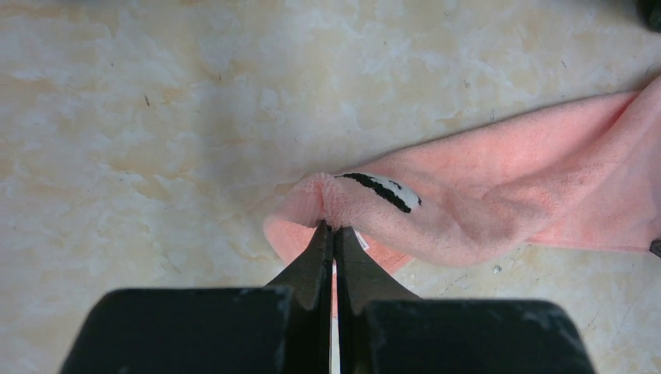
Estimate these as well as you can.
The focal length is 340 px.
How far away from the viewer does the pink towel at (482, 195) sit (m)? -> I'd say 0.303 m.
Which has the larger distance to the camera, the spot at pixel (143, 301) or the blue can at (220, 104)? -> I don't see any blue can in this image.
